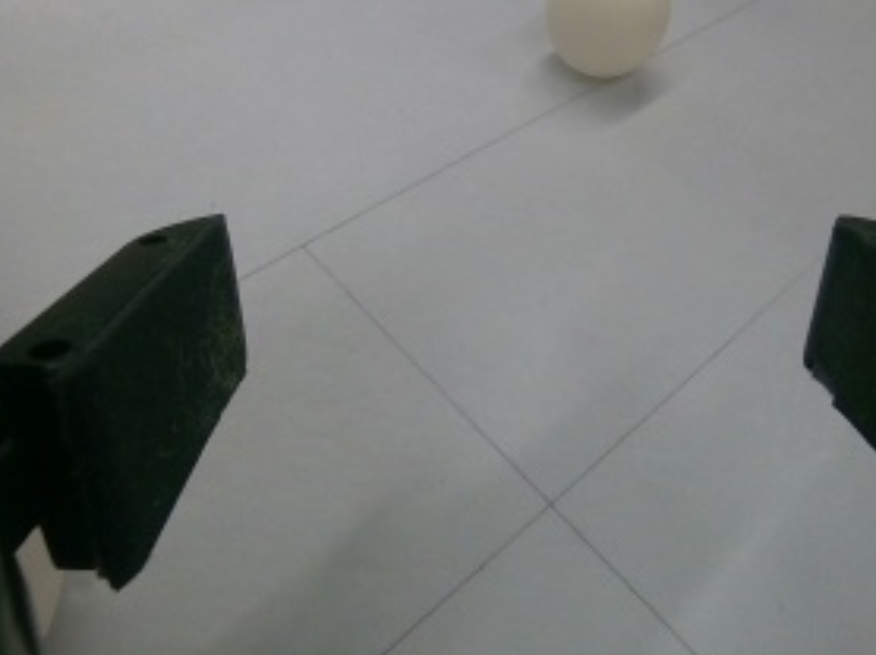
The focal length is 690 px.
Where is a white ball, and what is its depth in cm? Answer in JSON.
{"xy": [609, 4], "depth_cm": 20.7}
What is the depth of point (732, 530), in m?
0.140
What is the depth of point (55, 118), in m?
0.205
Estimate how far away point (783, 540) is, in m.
0.140
